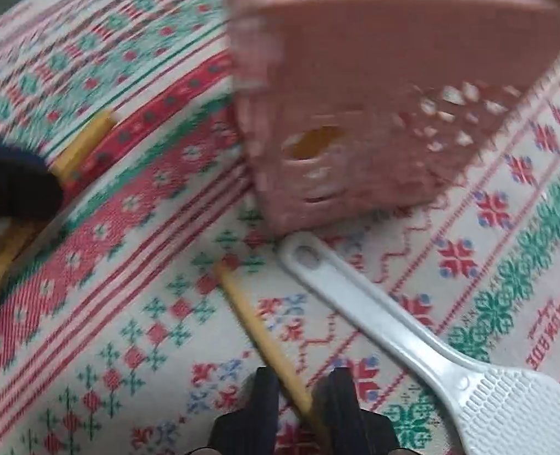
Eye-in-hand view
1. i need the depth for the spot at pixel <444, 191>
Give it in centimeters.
Approx. 12.6 cm
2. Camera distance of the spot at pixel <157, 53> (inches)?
Approx. 6.0 in
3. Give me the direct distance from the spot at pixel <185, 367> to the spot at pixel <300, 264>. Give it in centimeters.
Approx. 4.5 cm
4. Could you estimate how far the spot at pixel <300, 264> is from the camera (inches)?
Approx. 4.8 in
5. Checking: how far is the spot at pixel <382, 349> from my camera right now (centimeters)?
Approx. 11.4 cm
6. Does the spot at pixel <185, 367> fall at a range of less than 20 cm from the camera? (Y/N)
Y
